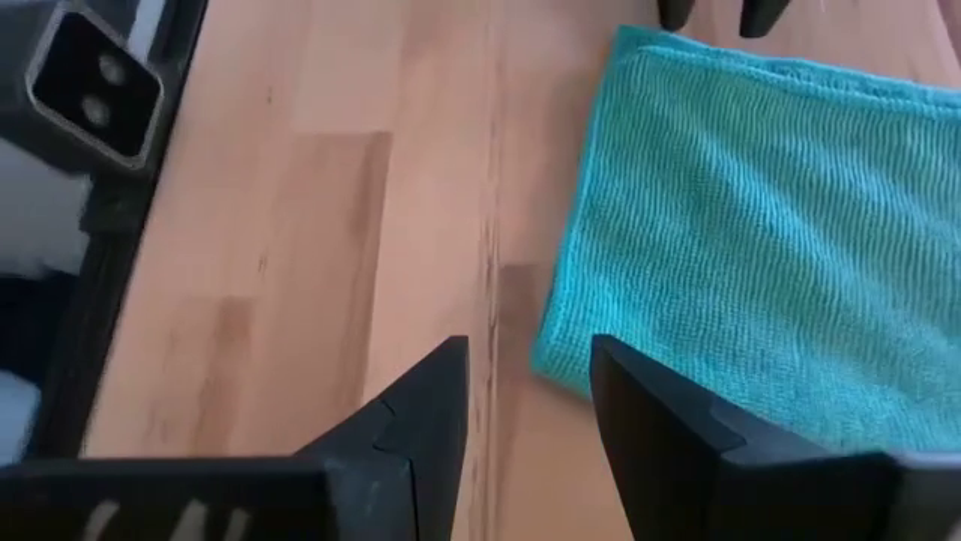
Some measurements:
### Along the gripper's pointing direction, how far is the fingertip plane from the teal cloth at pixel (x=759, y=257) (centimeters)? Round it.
6 cm

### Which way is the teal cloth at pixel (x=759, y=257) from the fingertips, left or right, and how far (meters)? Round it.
right by 0.08 m

